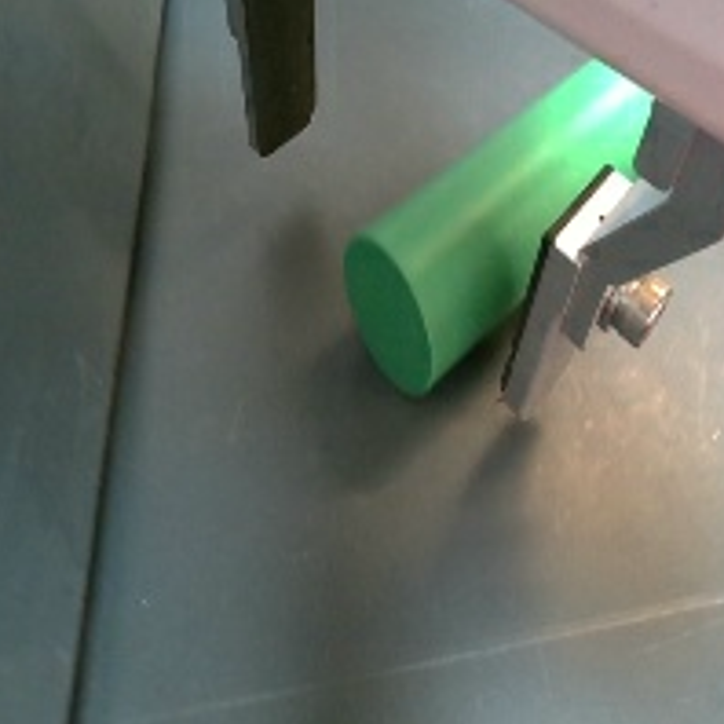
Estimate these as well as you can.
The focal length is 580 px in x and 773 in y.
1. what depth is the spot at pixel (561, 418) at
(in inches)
Depth: 5.6 in.
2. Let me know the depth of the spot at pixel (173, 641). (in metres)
It's 0.116 m away.
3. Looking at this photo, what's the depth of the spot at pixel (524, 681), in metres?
That's 0.113 m.
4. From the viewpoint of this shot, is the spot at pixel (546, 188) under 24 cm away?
Yes
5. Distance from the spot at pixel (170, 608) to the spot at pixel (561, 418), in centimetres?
roughly 9.7 cm
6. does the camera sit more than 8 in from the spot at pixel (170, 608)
No
